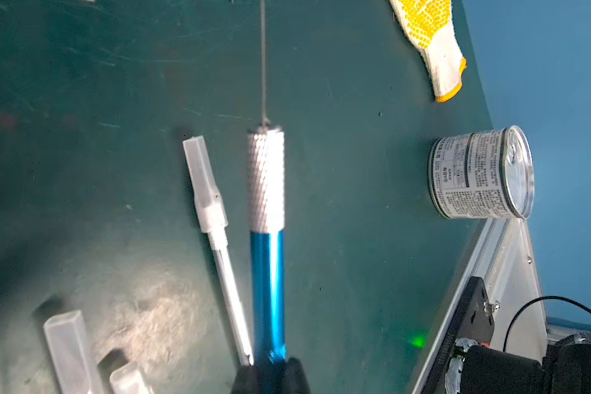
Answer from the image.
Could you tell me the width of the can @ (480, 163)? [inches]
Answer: roughly 3.4in
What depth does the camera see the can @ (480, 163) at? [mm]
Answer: roughly 307mm
